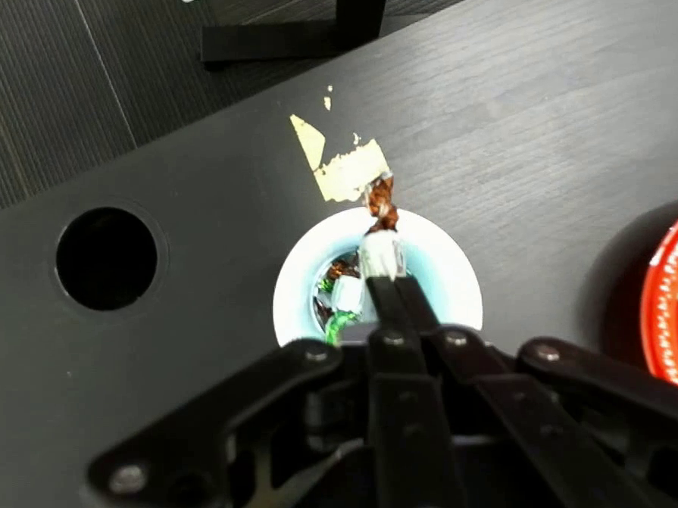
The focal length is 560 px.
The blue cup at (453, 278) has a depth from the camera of 279 millimetres.
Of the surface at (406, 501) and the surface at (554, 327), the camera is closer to the surface at (406, 501).
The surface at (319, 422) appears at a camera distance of 124 millimetres.
